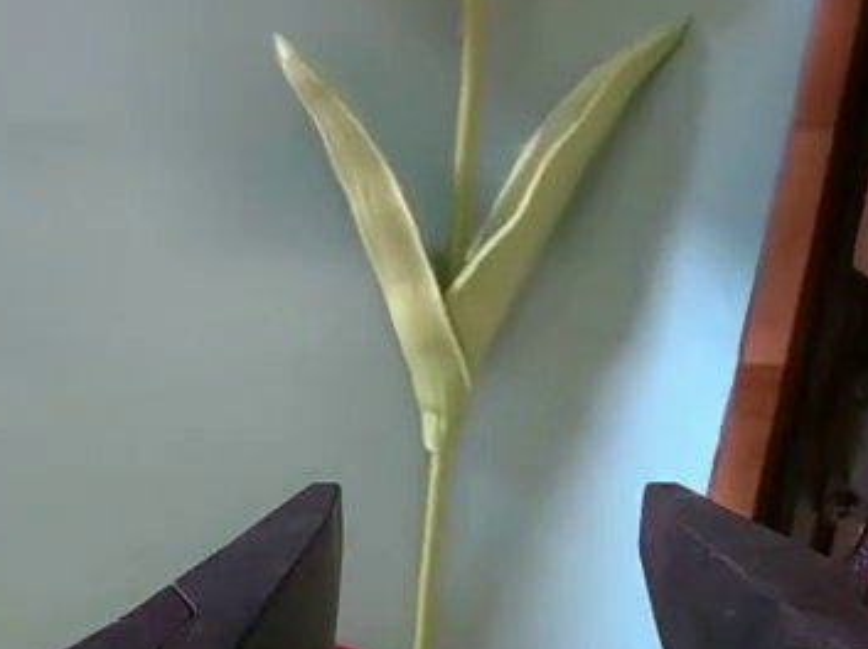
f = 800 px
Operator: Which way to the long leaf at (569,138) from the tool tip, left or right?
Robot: right
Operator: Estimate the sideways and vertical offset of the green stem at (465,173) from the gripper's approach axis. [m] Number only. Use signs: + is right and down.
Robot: (-0.004, -0.037)
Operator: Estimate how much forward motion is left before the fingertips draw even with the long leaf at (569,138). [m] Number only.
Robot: 0.097
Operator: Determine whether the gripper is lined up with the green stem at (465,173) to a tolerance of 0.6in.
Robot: No
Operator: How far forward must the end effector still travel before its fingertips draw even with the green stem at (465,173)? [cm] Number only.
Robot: 10.5
